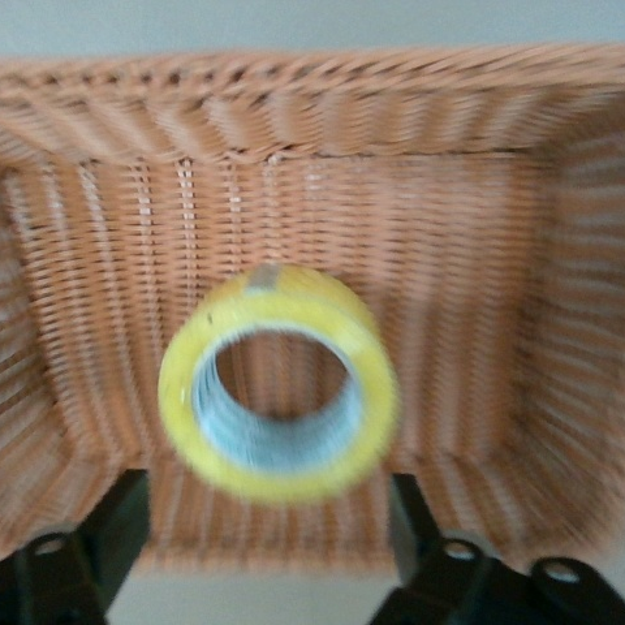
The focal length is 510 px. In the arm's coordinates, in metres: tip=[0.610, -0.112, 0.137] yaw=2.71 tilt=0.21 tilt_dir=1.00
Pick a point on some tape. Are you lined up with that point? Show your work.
Tape: at (261, 458)
Spot straight below the gripper: (288, 361)
Offset right in the image ≈ -0.014 m
Offset up in the image ≈ -0.038 m
Image right, in the arm's axes = (cos(yaw), sin(yaw)) = (cos(2.71), sin(2.71)) = (-0.908, 0.418)
Image up, in the arm's axes = (-sin(yaw), cos(yaw)) = (-0.418, -0.908)
Move = offset right × image right + offset up × image up = -0.014 × (-0.908, 0.418) + (-0.038) × (-0.418, -0.908) = (0.029, 0.029) m
New position = tip + move = (0.610, -0.112) + (0.029, 0.029) = (0.639, -0.083) m
Distance to move = √(0.029² + 0.029²) = 0.041 m
Lined up (within 0.02 m)? 0.041 ≥ 0.02, so no
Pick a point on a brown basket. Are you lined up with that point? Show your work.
Brown basket: at (498, 194)
Spot straight below the gripper: (288, 361)
Offset right in the image ≈ 0.107 m
Offset up in the image ≈ 0.092 m
Image right, in the arm's axes = (cos(yaw), sin(yaw)) = (cos(2.71), sin(2.71)) = (-0.908, 0.418)
Image up, in the arm's axes = (-sin(yaw), cos(yaw)) = (-0.418, -0.908)
Move = offset right × image right + offset up × image up = 0.107 × (-0.908, 0.418) + 0.092 × (-0.418, -0.908) = (-0.136, -0.039) m
New position = tip + move = (0.610, -0.112) + (-0.136, -0.039) = (0.474, -0.151) m
Distance to move = √((-0.136)² + (-0.039)²) = 0.141 m
Lined up (within 0.02 m)? 0.141 ≥ 0.02, so no
